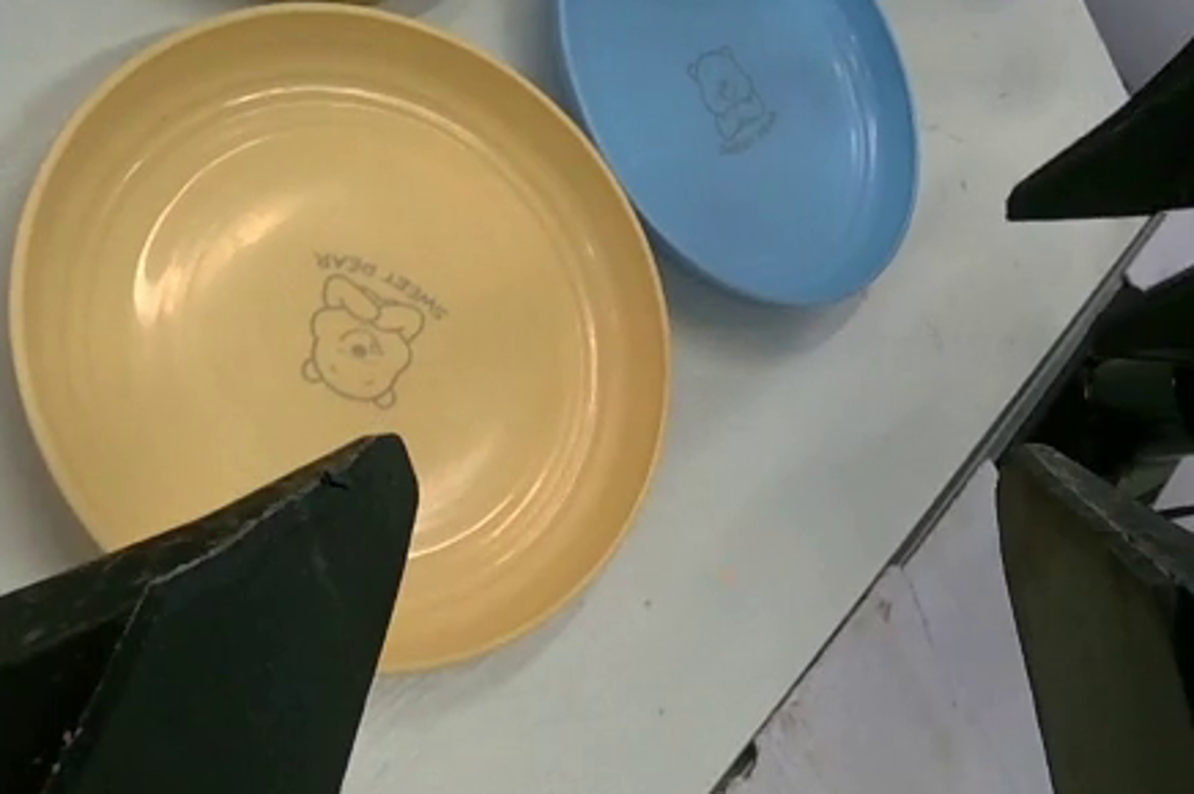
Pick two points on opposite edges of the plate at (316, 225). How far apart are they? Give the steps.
True size ≈ 19.6 cm
Edges: (33, 187), (657, 456)
Size in the image = √((657 − 33)² + (456 − 187)²) = 680 px
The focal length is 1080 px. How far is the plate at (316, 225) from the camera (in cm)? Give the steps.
Distance = focal length × true size / size in the image = 1080 × 19.6 / 680 = 31.1 cm
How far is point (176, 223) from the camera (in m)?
0.304
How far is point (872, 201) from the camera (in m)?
0.498
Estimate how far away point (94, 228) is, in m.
0.285
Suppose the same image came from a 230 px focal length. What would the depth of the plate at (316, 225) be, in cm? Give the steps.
Distance = focal length × true size / size in the image = 230 × 19.6 / 680 = 6.6 cm
